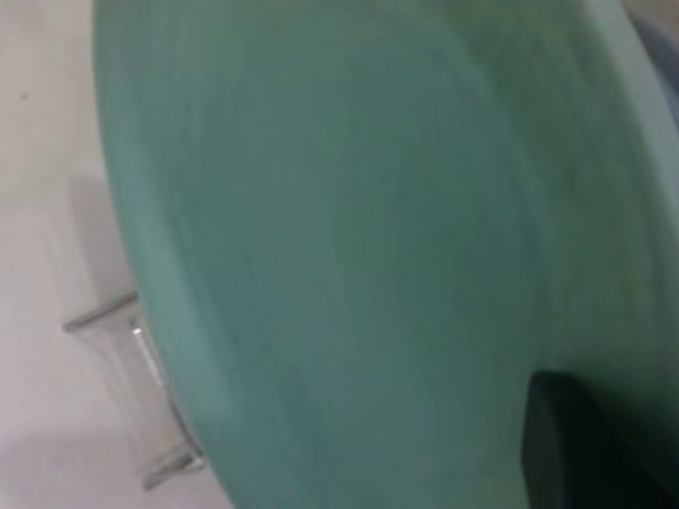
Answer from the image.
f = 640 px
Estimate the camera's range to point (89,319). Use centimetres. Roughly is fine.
33 centimeters

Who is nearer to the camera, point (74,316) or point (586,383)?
point (586,383)

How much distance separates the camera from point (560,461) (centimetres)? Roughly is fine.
9 centimeters

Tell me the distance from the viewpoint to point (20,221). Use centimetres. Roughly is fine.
32 centimeters

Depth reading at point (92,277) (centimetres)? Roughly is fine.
33 centimeters

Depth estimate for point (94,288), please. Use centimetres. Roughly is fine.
33 centimeters

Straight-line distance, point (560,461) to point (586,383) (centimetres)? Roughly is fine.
3 centimeters

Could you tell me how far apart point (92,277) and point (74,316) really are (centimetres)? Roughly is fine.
2 centimeters

